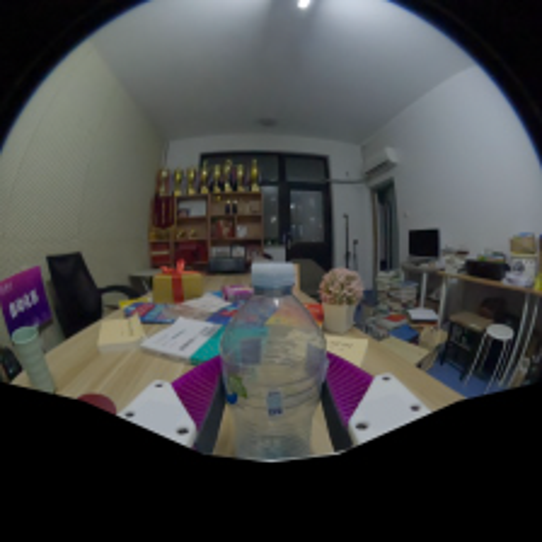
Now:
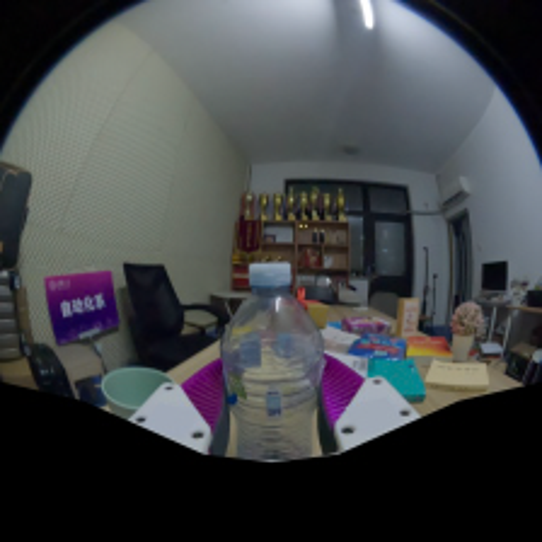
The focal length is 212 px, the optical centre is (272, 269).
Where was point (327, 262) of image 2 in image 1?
[241, 232]
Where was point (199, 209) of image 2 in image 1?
[113, 191]
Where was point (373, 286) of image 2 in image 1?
[289, 254]
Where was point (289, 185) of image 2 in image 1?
[204, 158]
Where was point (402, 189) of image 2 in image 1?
[322, 159]
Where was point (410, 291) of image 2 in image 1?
[330, 257]
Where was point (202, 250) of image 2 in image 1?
[117, 231]
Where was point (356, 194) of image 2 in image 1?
[272, 165]
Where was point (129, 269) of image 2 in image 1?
[52, 262]
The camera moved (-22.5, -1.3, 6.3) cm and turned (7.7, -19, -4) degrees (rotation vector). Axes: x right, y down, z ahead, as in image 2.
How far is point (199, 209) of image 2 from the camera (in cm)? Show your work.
Same point in image 1: (113, 191)
Lens distortion: too large to triangulate
Estimated depth ≈ 236.4 cm
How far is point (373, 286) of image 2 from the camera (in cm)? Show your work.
Same point in image 1: (289, 254)
Lens distortion: too large to triangulate
Estimated depth ≈ 328.8 cm
